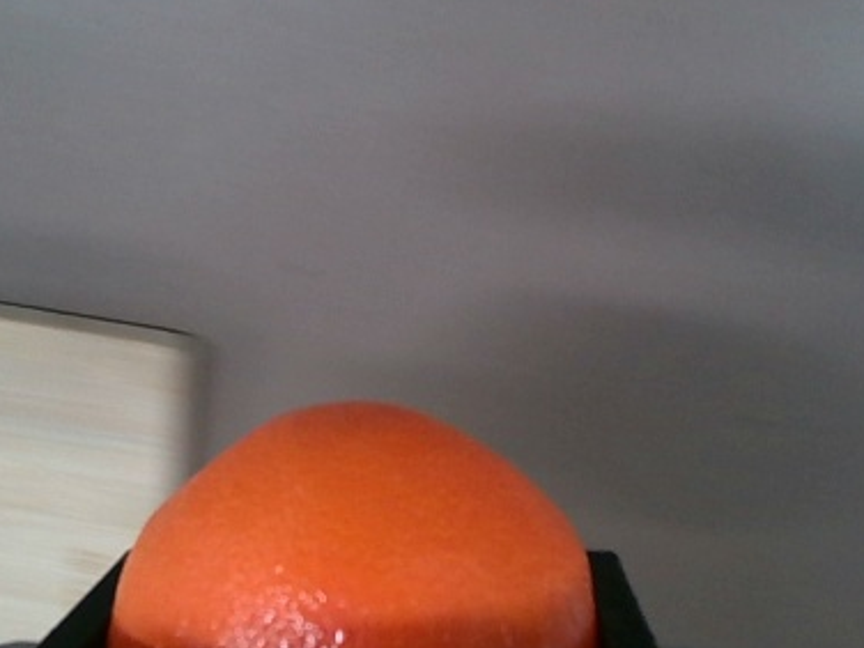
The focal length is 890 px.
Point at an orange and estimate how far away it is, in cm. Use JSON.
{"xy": [355, 619], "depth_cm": 11.0}
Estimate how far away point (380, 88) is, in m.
0.292
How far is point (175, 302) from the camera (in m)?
0.312
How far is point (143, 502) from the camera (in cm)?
31.7
